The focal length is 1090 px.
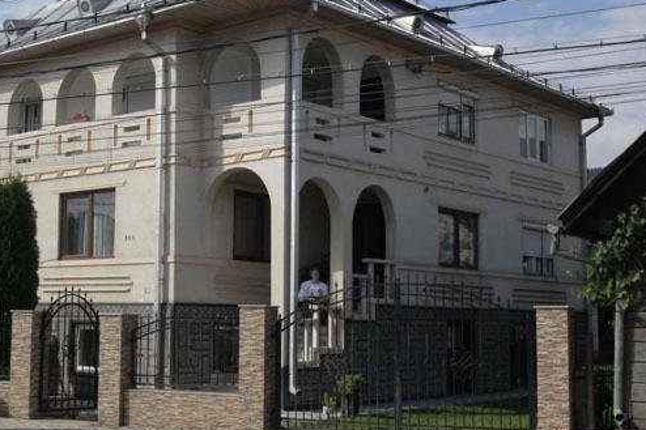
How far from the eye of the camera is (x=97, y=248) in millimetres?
23800

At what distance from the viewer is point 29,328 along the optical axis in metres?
18.2

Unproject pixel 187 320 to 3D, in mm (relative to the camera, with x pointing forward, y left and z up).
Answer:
(17512, 2170, -1699)

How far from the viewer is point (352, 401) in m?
18.3

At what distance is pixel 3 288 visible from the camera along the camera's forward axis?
20166mm

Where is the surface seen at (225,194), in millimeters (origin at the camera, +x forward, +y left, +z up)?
(23211, 2073, 445)

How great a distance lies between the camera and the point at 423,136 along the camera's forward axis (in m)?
24.8

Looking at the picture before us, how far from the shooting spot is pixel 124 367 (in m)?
17.4

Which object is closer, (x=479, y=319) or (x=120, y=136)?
(x=479, y=319)

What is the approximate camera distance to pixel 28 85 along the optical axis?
84.3 feet

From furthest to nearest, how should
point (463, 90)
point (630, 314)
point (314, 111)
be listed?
point (463, 90)
point (314, 111)
point (630, 314)

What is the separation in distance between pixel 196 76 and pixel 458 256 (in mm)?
7869

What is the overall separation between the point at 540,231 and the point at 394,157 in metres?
7.42

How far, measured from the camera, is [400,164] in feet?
78.8

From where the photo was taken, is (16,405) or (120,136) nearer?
(16,405)

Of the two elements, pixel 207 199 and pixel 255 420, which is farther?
pixel 207 199

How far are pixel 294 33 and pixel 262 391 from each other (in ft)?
25.8

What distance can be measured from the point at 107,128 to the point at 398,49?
6.60m

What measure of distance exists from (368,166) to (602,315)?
9730mm

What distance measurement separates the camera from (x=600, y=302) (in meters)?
14.7

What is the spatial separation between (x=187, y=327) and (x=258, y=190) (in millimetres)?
6302

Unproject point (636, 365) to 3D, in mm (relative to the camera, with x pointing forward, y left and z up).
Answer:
(14504, -4024, -1930)

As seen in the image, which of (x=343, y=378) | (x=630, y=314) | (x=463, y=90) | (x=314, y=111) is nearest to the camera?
(x=630, y=314)
